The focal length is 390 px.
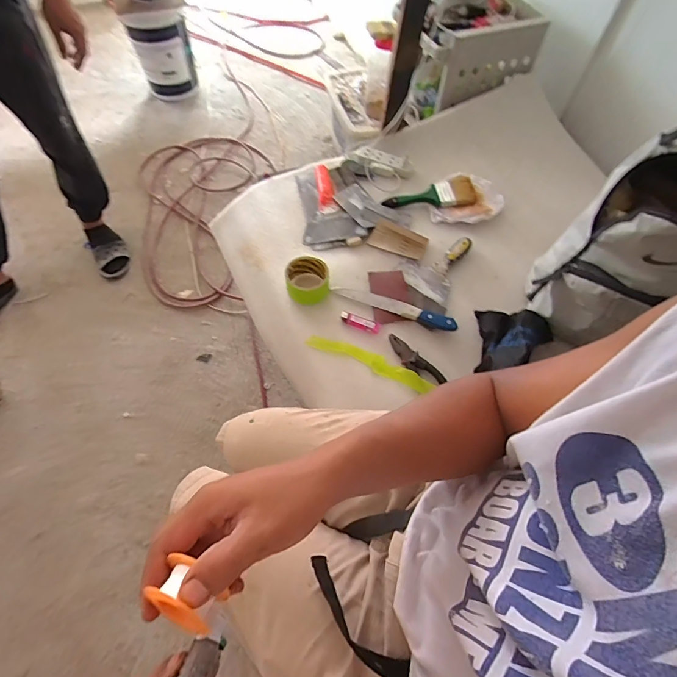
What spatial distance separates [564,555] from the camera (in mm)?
281

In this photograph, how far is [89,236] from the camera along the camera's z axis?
1493mm

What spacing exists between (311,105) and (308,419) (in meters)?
1.994

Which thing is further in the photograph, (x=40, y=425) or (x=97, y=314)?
(x=97, y=314)

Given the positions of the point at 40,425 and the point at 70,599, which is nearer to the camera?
the point at 70,599

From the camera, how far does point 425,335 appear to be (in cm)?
77.1

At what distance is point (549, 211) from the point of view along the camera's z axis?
1.036 meters

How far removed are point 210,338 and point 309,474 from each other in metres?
1.132

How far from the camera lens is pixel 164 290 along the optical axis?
1423mm

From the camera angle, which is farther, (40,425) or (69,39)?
(40,425)

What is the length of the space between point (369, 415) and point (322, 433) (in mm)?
70

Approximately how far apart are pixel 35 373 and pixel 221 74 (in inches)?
73.40

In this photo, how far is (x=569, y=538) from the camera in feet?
0.918

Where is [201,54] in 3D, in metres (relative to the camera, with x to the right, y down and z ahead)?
(-0.765, -1.587, 2.193)

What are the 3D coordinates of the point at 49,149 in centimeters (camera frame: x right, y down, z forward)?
(-84.8, -55.5, 115.0)

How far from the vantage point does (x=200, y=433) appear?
116.2 cm

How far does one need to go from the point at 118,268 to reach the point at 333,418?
50.15 inches

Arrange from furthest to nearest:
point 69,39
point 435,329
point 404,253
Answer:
point 69,39
point 404,253
point 435,329

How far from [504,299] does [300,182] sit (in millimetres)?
563

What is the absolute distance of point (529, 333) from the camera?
67.0 centimetres

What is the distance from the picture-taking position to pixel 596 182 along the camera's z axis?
104.7 cm

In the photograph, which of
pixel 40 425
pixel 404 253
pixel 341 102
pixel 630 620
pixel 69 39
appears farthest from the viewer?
pixel 341 102

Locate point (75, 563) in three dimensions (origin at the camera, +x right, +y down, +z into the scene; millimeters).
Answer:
(-670, 573, 1001)
